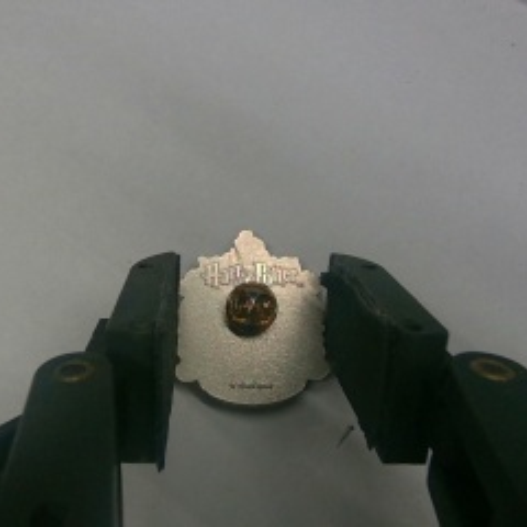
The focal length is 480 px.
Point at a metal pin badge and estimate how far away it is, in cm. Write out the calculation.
Pixel: (251, 334)
Endpoints: (250, 402), (259, 240)
Size in pixels = sqrt((259 - 250)^2 + (402 - 240)^2) = 162 px
Actual size: about 3.2 cm
Depth = focal length * actual size / size in pixels = 480 * 3.2 / 162 = 9.5 cm
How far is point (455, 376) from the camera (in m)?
0.064
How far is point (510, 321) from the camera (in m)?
0.110
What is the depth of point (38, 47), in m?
0.138
